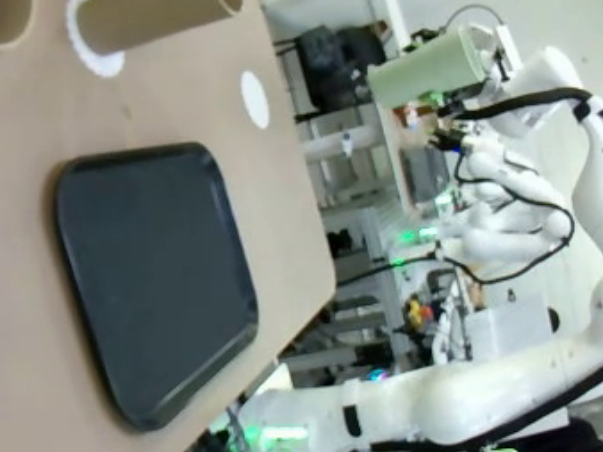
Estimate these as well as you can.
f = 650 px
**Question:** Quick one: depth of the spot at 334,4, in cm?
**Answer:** 401.1cm

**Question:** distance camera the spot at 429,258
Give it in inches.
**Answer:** 96.4in

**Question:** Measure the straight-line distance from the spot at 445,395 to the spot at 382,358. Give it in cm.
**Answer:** 166.7cm

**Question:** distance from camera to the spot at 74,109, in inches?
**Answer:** 23.3in

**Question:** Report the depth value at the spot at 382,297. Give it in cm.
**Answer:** 246.6cm

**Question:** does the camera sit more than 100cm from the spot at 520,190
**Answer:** Yes

